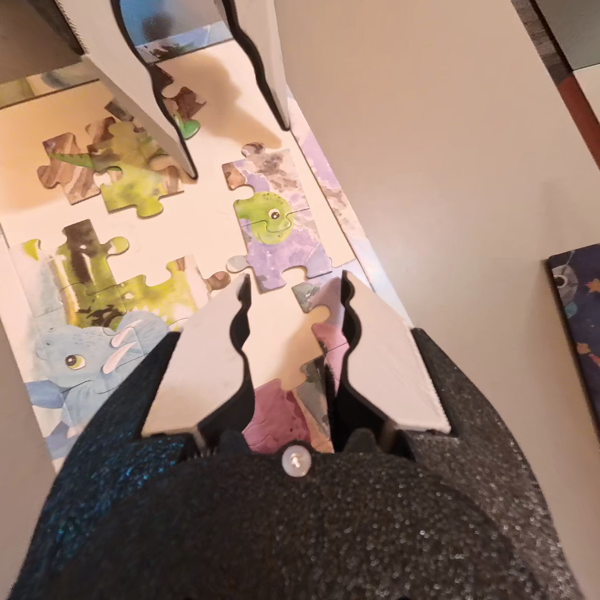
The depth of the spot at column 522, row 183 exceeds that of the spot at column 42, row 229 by 3 cm.
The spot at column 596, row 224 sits 18 cm from the camera.
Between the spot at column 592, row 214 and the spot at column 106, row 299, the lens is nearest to the spot at column 106, row 299.
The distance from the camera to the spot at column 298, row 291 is 16 cm.
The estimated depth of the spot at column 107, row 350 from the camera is 14 cm.
